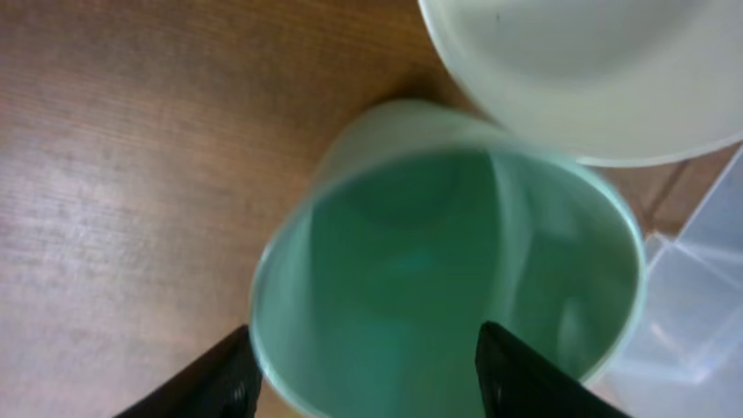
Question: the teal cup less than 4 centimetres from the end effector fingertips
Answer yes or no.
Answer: No

